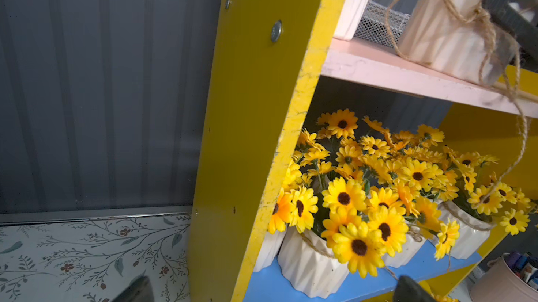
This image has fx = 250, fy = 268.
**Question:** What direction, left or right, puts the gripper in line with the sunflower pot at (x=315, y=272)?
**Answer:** My answer: right.

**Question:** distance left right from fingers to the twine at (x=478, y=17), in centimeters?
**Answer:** Should be 15 centimeters to the right.

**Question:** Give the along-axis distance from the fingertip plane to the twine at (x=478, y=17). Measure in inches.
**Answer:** I'd say 6 inches.

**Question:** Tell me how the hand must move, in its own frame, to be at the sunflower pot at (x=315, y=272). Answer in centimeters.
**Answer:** It's 5 centimeters to the right, 16 centimeters down and 13 centimeters forward.

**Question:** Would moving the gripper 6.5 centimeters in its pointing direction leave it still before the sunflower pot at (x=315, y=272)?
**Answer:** yes

